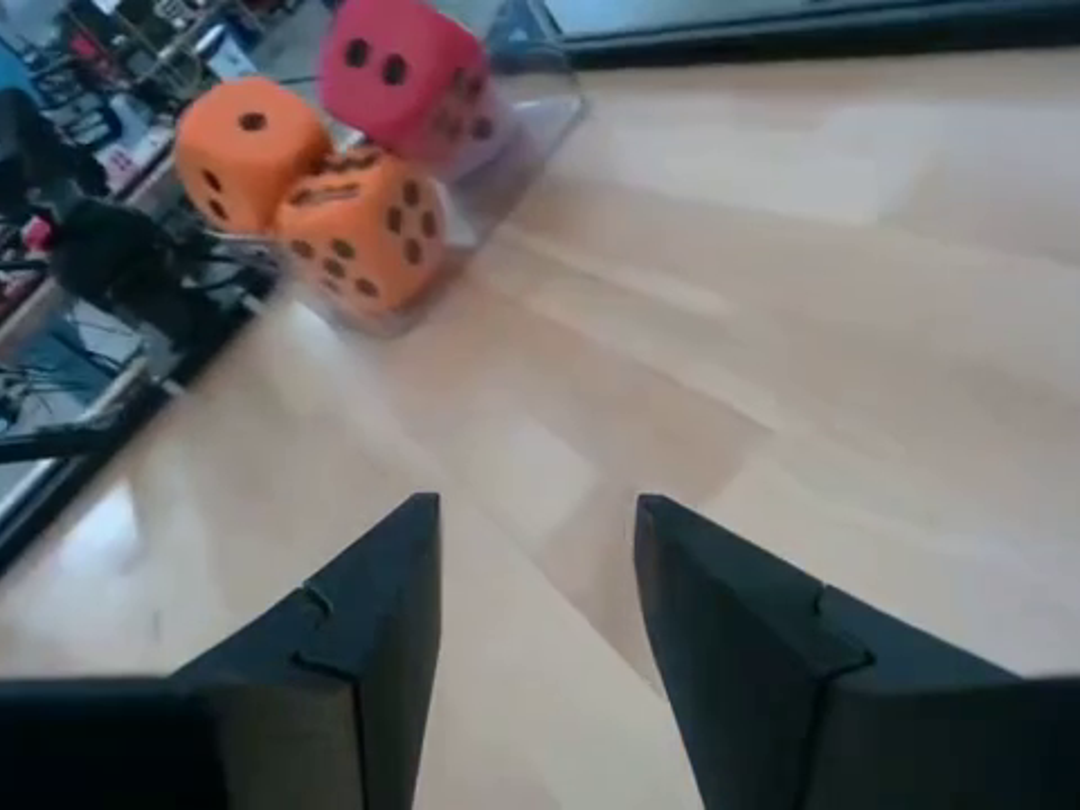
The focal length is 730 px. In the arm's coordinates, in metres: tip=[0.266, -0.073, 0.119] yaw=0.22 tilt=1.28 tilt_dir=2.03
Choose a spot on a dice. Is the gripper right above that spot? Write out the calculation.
Dice: pixel (253, 138)
Where the gripper would land: (842, 797)
Gap right in the picture ≈ -0.183 m
Gap up in the picture ≈ 0.385 m
Picture right, in the arm's axes = (cos(yaw), sin(yaw)) = (cos(0.22), sin(0.22)) = (0.976, 0.218)
Picture up, in the arm's axes = (-sin(yaw), cos(yaw)) = (-0.218, 0.976)
Move = gap right × picture right + gap up × picture up = -0.183 × (0.976, 0.218) + 0.385 × (-0.218, 0.976) = (-0.263, 0.336) m
Target = tip + move = (0.266, -0.073) + (-0.263, 0.336) = (0.003, 0.263) m
Length of the move = √((-0.263)² + 0.336²) = 0.427 m
Lined up (within 0.02 m)? 0.427 ≥ 0.02, so no
